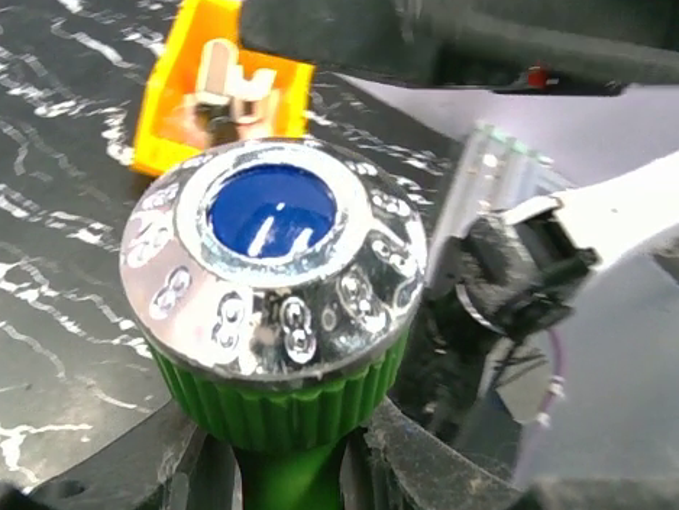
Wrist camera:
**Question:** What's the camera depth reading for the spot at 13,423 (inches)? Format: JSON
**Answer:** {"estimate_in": 14.6}

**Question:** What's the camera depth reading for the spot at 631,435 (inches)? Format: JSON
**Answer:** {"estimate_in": 22.2}

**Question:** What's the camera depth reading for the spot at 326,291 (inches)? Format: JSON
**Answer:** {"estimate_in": 2.7}

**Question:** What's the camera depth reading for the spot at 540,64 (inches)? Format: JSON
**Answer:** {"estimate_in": 5.6}

